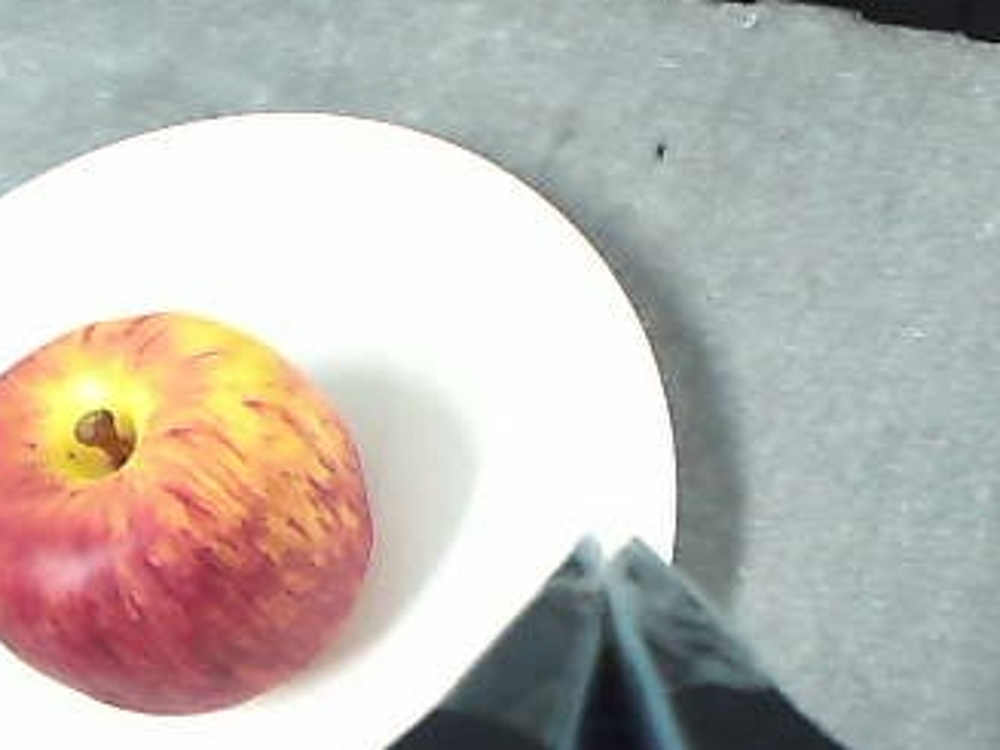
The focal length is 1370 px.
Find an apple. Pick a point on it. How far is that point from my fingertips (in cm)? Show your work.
Where the fingertips would meet: pixel (607, 583), depth ≈ 13.4 cm
Apple: pixel (151, 521), depth ≈ 23.1 cm
Ahead = object depth − fingertip depth = 23.1 − 13.4 = 9.7 cm
Right of the fingertips ≈ -7.6 cm
Down from the fingertips ≈ 0.8 cm
Total distance = √(ahead² + right² + down²) = √(9.7² + (-7.6)² + 0.8²) = 12.3 cm
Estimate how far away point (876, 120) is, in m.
0.327
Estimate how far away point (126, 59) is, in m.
0.376
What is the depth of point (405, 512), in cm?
29.2
